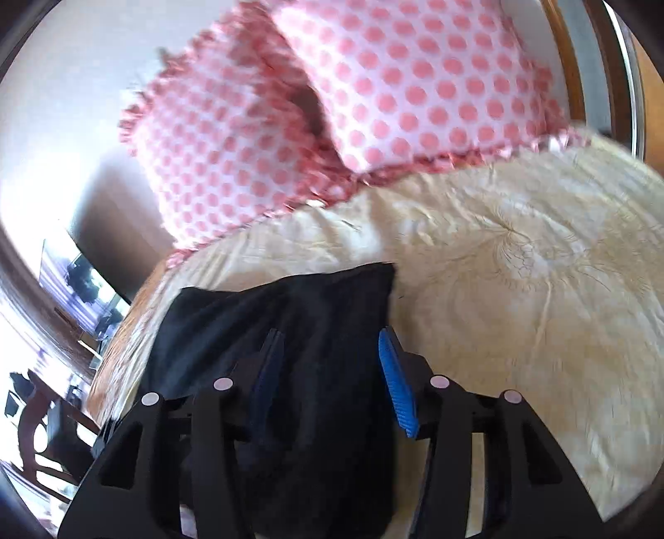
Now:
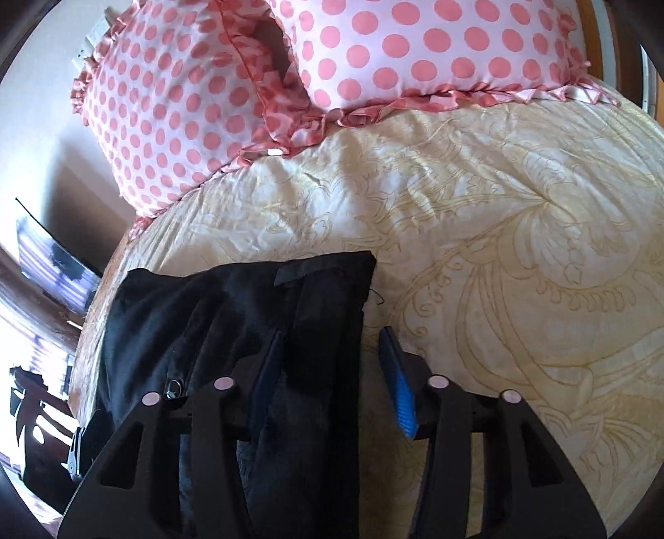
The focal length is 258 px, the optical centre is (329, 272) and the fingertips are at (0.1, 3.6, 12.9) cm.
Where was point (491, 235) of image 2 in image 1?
[470, 255]
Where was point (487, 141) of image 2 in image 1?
[473, 194]
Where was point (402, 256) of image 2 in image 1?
[412, 272]
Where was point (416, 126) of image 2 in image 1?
[422, 185]
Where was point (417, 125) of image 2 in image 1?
[424, 184]
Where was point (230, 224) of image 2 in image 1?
[281, 256]
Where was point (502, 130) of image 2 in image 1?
[485, 184]
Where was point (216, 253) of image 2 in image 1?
[271, 276]
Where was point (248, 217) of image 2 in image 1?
[297, 251]
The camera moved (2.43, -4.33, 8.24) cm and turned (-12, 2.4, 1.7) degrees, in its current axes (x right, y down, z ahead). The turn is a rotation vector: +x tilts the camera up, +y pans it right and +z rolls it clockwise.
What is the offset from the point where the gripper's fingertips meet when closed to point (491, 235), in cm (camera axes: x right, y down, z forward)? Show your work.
Match in image 1: (470, 255)
Lens distortion: too large to triangulate
Estimated depth: about 14.6 cm
Right of the camera: about 10.8 cm
Down from the camera: about -2.5 cm
From the fingertips = (right, down, depth) - fingertips = (10.8, -2.5, 14.6) - (0.1, 3.6, 12.9) = (10.7, -6.1, 1.7) cm
Between the fingers? no
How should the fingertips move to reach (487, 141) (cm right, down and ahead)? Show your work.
Match in image 1: (473, 194)
Lens distortion: too large to triangulate
Estimated depth: about 18.2 cm
Right of the camera: about 14.6 cm
Down from the camera: about -12.2 cm
From the fingertips = (right, down, depth) - fingertips = (14.6, -12.2, 18.2) - (0.1, 3.6, 12.9) = (14.5, -15.8, 5.3) cm
Between the fingers? no
